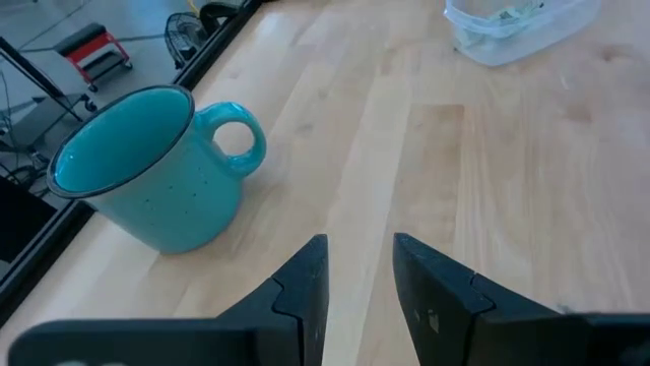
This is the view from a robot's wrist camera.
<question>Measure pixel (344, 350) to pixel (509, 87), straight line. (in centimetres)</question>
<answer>26.7 cm.</answer>
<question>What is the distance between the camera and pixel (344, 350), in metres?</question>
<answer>0.199 m.</answer>
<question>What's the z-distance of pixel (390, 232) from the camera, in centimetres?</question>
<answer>24.0 cm.</answer>
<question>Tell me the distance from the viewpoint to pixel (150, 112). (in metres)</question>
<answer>0.271 m.</answer>
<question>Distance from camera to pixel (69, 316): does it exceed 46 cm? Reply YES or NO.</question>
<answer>NO.</answer>
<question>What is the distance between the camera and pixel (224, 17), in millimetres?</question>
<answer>532 mm.</answer>
